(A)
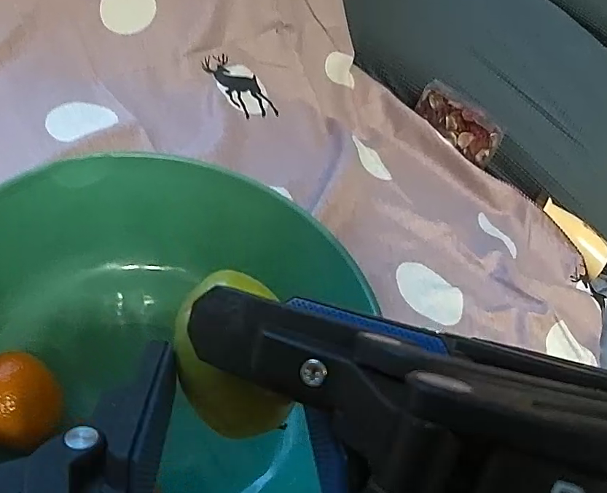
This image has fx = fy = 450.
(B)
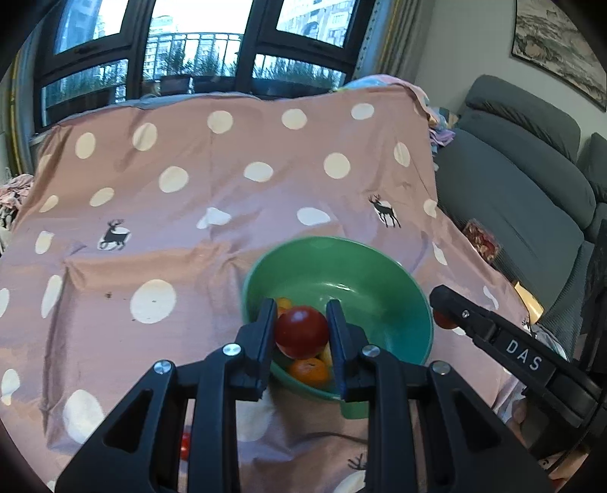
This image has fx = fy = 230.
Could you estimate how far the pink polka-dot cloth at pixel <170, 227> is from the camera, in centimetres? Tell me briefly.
Roughly 35.9 cm.
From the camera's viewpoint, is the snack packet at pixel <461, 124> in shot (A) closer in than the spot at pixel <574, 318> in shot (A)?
No
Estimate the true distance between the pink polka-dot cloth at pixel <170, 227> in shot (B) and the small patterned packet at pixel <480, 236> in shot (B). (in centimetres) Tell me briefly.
Best guess: 71.3 cm.
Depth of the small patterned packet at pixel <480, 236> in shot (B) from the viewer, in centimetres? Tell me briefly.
About 49.0 cm from the camera.
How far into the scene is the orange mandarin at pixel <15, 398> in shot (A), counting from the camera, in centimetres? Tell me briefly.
14.7 cm or so.
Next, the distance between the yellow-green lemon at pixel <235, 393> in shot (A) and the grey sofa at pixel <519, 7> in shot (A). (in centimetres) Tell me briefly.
approx 76.4 cm
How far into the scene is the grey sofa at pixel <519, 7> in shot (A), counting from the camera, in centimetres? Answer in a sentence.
It's 60.4 cm away.
